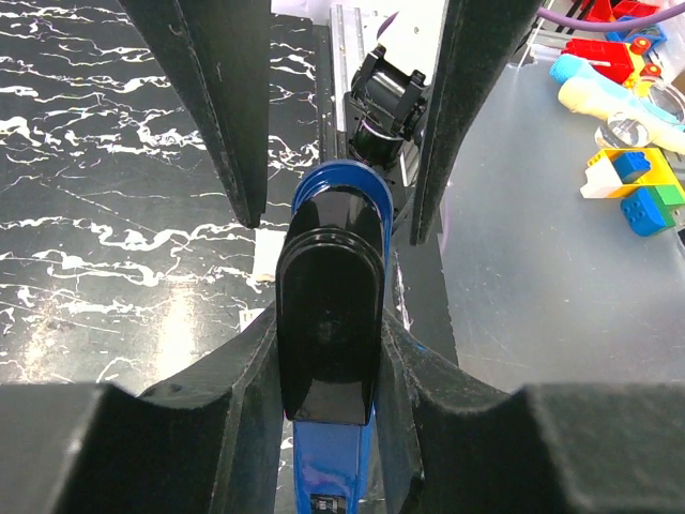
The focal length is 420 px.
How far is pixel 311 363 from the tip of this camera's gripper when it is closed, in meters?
0.038

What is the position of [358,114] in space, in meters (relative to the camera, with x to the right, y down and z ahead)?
(0.032, -0.198, 0.566)

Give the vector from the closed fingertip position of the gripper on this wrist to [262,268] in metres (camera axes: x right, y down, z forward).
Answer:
(-0.072, -0.010, 0.284)

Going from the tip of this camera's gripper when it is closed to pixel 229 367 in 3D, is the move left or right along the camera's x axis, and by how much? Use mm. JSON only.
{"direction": "left", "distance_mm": 20}

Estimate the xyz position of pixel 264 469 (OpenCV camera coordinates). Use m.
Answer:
(-0.017, 0.051, 0.102)

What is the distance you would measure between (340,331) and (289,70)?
1.835 ft

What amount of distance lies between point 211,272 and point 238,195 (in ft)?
1.064

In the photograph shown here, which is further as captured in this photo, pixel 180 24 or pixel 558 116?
pixel 558 116

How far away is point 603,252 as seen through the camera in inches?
21.98

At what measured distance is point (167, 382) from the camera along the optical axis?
7.6cm

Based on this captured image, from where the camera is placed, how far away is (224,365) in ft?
0.284

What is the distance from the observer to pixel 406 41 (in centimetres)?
38.9

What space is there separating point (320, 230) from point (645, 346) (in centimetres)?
57.0

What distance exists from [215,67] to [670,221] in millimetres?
675

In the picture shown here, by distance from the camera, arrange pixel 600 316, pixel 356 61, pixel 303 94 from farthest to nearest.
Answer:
pixel 356 61, pixel 303 94, pixel 600 316

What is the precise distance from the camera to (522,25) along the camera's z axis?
81 millimetres

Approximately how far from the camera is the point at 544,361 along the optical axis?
0.468 m

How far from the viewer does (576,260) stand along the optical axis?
542 millimetres

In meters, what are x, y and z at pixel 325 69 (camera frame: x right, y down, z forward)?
(-0.013, -0.277, 0.605)

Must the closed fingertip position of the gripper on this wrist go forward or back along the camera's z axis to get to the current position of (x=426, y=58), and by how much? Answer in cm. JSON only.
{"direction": "forward", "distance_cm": 24.1}

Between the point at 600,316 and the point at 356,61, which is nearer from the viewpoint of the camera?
the point at 600,316

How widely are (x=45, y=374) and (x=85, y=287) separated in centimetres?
8.4

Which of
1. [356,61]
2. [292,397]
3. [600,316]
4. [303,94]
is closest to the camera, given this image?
[292,397]

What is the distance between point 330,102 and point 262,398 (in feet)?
1.767

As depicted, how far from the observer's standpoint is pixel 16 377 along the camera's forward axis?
0.358m

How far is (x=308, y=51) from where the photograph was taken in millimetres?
608
